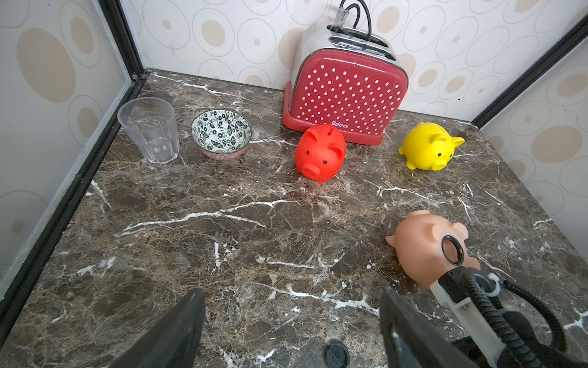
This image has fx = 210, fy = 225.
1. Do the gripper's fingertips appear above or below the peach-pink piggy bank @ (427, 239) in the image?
below
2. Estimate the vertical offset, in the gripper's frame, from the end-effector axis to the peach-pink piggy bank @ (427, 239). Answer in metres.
0.135 down
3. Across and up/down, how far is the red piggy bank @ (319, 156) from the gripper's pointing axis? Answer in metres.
0.054 to the right and 0.046 down
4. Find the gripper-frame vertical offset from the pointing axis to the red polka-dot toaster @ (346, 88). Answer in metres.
0.059 up
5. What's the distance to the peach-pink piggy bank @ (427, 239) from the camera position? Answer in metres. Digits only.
0.329
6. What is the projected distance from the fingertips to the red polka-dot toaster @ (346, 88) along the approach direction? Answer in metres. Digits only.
0.420
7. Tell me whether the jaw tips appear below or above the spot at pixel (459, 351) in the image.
above
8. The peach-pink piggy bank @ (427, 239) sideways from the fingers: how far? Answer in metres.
0.219 to the right
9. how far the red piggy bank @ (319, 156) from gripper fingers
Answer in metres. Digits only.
0.317
